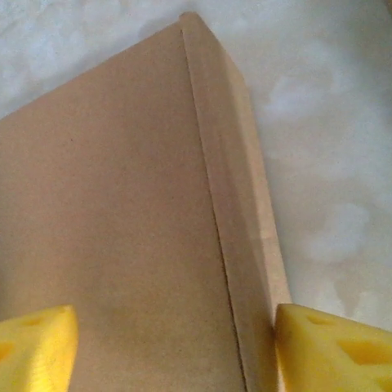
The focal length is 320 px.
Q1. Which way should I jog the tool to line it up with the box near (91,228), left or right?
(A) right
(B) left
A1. (B) left

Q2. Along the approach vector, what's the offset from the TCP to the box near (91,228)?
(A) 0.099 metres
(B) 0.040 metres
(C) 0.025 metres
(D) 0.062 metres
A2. (C) 0.025 metres

